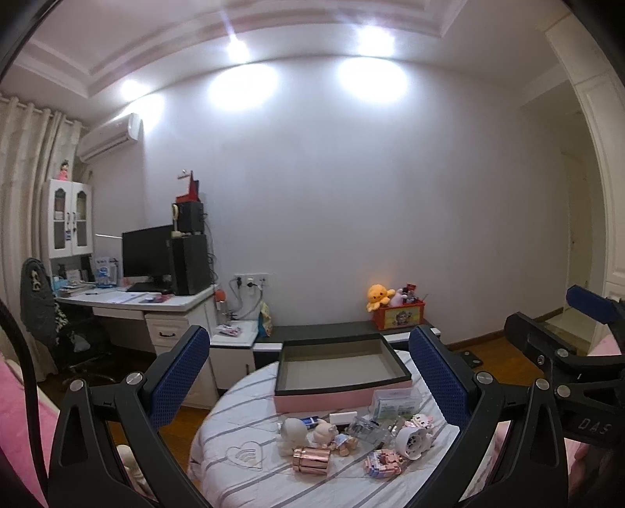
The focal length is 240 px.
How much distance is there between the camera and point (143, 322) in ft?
5.519

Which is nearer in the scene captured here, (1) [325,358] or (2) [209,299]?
(1) [325,358]

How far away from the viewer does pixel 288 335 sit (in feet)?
4.828

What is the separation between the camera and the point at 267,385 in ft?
1.608

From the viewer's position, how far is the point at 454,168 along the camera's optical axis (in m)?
1.521

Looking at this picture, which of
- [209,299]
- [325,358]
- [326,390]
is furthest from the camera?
[209,299]

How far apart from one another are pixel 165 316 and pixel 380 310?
1.255m

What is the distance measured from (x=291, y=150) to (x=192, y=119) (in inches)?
34.69

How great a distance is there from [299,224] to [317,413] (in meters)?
1.286

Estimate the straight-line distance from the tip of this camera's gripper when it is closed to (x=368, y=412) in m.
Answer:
0.375

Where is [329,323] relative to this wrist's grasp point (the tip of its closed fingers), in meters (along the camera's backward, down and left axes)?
(-1.492, 0.421, -0.157)

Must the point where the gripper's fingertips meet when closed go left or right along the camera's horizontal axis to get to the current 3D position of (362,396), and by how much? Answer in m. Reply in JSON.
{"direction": "right", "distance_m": 0.105}

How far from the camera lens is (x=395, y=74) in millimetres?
1467

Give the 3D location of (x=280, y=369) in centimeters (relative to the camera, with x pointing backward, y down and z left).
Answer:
(-48.4, 24.5, 5.8)

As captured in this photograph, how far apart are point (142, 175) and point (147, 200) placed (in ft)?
0.773

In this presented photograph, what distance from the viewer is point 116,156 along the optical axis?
154.9 centimetres

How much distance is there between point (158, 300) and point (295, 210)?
3.388 ft

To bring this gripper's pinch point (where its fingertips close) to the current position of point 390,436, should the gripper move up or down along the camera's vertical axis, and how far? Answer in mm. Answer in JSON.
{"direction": "down", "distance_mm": 259}

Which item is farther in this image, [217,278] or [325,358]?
[217,278]

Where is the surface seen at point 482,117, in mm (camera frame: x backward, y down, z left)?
(-1469, -1271, -1596)

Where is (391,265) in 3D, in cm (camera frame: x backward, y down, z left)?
(-158.5, 5.2, -57.9)

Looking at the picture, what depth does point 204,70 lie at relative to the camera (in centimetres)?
144.0

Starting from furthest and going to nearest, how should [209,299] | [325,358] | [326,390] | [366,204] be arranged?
[366,204] > [209,299] > [325,358] > [326,390]

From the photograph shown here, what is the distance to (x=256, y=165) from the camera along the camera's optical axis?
1543 millimetres

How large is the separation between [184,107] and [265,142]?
84.2cm

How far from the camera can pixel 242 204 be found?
156.4 cm

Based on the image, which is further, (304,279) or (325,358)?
(304,279)
